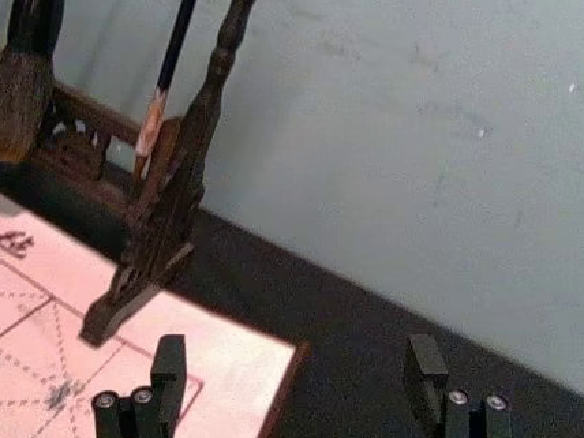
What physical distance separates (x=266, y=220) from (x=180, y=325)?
0.455ft

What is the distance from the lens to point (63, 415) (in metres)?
0.254

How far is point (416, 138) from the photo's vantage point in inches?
15.34

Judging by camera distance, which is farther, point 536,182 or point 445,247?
point 445,247

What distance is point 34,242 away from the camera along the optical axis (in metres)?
0.338

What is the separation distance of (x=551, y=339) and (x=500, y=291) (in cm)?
5.4

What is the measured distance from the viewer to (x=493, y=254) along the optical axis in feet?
1.340

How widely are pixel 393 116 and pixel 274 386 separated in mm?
203

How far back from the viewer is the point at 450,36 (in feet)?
1.175

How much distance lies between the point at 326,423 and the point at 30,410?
15.5 cm

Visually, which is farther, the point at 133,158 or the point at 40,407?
the point at 133,158

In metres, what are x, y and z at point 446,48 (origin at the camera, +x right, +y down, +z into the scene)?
(0.105, -0.116, 0.362)

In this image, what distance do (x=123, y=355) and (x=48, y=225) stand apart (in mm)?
118

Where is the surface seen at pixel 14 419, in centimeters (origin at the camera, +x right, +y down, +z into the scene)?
(-12.5, 9.0, 24.2)

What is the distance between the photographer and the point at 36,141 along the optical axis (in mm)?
316

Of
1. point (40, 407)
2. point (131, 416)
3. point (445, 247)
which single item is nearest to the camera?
point (131, 416)

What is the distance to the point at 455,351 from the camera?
413mm

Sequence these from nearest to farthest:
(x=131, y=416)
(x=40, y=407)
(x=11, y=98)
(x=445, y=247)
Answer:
(x=131, y=416)
(x=40, y=407)
(x=11, y=98)
(x=445, y=247)

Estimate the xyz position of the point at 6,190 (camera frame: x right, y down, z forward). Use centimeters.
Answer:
(-20.1, -2.0, 36.9)

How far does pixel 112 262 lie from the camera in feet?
1.151

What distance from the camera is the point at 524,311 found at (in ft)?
1.374

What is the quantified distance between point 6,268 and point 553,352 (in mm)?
392
